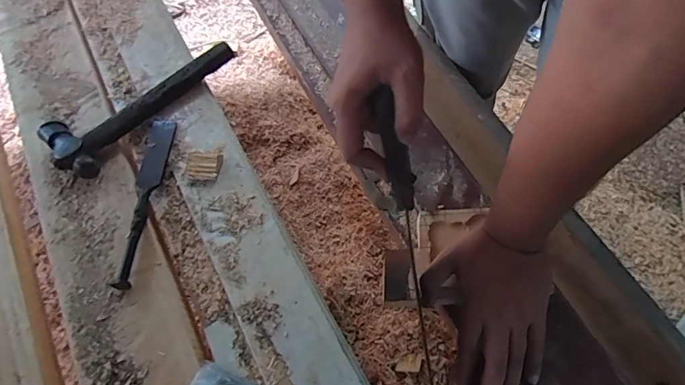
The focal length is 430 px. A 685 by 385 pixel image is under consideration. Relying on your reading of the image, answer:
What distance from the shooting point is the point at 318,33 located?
0.69m

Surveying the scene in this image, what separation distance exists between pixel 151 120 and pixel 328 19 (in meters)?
0.32

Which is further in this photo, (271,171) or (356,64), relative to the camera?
(271,171)

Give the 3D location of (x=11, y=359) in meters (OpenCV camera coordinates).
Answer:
(-0.374, 0.189, 0.504)

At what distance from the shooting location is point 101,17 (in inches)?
28.74

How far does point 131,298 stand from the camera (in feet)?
1.68

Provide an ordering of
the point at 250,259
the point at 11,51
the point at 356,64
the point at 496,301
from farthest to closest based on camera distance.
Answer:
1. the point at 11,51
2. the point at 250,259
3. the point at 496,301
4. the point at 356,64

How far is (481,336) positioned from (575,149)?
0.734 ft

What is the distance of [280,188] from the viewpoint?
1111 millimetres

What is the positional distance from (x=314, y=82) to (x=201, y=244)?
29.1 cm

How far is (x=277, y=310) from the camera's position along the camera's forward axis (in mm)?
491

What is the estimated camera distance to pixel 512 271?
1.356ft

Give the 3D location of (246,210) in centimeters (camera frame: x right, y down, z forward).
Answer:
(-12.2, 2.3, 55.2)

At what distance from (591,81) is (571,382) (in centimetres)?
34.2

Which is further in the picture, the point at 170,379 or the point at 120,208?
the point at 120,208

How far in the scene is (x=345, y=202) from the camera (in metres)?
1.08

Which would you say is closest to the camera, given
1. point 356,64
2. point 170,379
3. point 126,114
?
point 356,64

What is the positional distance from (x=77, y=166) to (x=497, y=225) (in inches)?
20.58

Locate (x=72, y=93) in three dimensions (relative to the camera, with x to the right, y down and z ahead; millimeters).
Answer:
(-406, -149, 673)

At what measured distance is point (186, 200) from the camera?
0.57 m

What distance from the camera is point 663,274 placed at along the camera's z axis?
1.05 m

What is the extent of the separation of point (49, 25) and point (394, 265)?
718 millimetres

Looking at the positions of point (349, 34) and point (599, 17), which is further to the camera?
point (349, 34)
